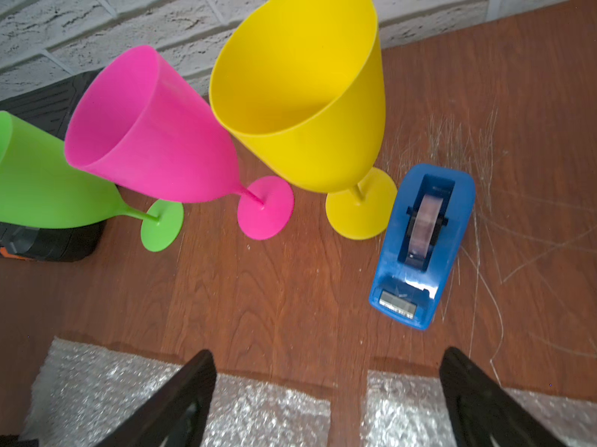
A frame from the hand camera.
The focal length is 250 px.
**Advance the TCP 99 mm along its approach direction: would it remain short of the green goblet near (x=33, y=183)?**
yep

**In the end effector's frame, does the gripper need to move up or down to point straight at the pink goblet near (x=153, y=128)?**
up

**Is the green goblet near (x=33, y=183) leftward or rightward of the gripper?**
left

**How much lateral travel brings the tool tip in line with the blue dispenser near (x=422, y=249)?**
right: 6.4 cm

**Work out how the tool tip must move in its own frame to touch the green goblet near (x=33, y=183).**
left: 24.0 cm, up: 2.3 cm and forward: 12.9 cm

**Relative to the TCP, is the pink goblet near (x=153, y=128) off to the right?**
nope

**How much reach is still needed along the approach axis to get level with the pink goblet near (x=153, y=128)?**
8.7 cm

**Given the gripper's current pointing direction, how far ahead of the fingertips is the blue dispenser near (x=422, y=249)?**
9.0 cm

